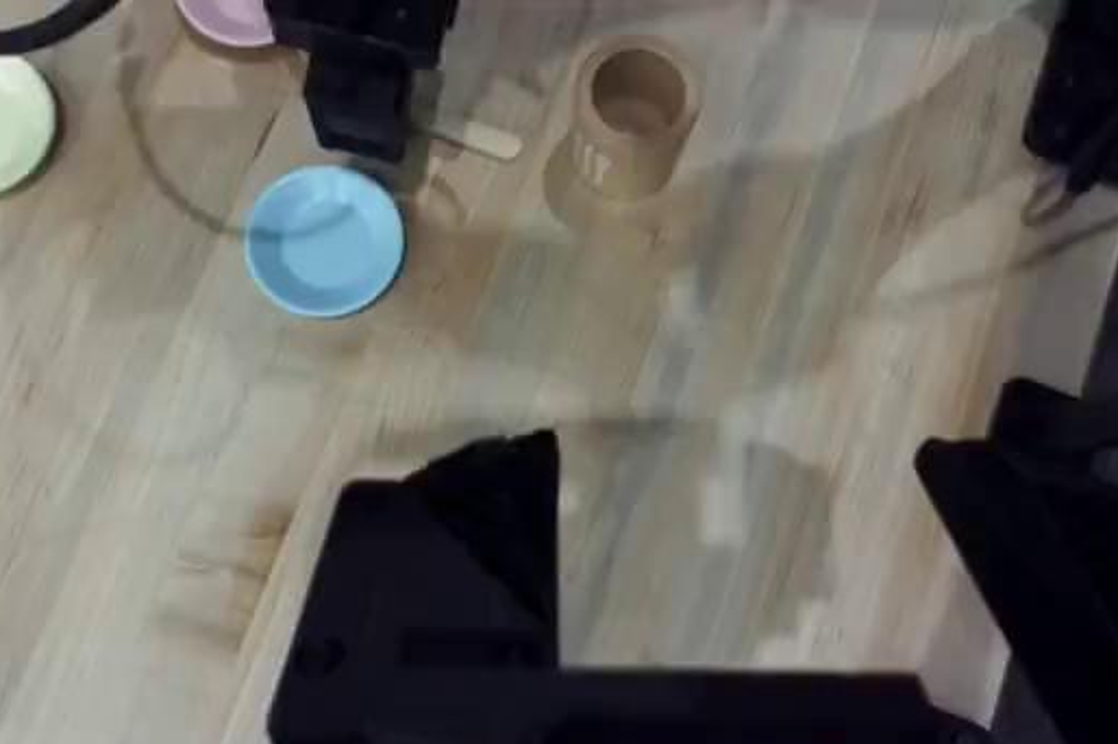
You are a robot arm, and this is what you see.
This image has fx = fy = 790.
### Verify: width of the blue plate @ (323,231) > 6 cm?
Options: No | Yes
Yes

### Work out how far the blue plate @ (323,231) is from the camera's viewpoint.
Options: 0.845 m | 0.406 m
0.406 m

